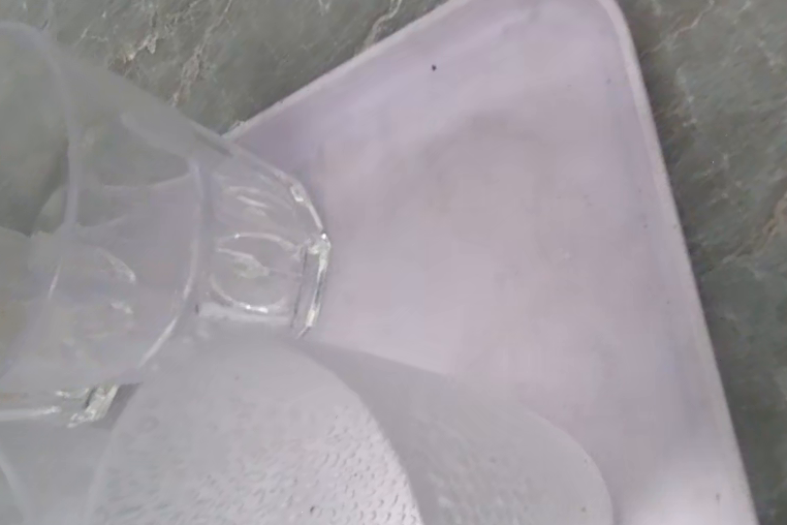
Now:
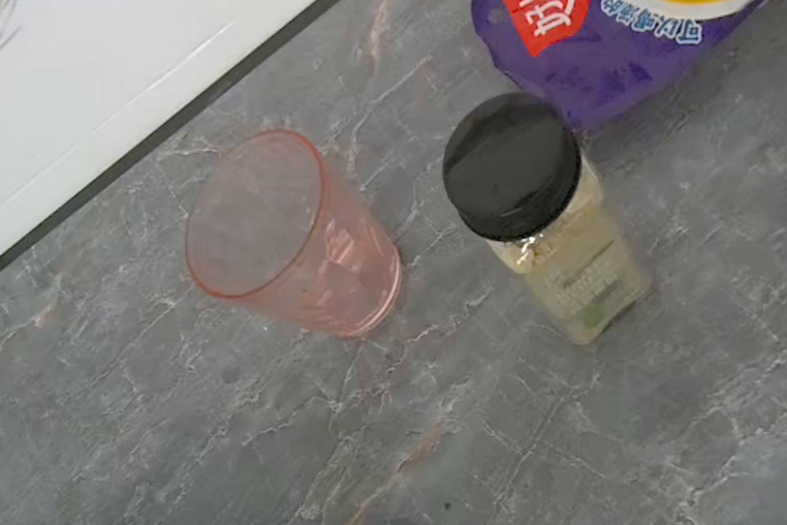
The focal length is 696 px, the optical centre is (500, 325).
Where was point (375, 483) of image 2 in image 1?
out of view
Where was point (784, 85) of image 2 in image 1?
out of view
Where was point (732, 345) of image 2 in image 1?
out of view
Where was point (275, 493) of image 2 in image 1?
out of view
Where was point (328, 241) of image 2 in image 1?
out of view
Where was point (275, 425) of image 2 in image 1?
out of view
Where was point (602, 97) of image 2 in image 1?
out of view
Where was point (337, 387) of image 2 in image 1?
out of view
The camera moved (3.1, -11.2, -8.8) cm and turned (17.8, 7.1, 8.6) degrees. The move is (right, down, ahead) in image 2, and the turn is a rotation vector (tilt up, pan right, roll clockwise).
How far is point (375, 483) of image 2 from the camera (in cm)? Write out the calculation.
Match in image 1: out of view, so can't triangulate
Depth ≈ 31.9 cm
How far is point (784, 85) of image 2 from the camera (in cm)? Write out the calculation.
Match in image 1: out of view, so can't triangulate
Depth ≈ 29.7 cm
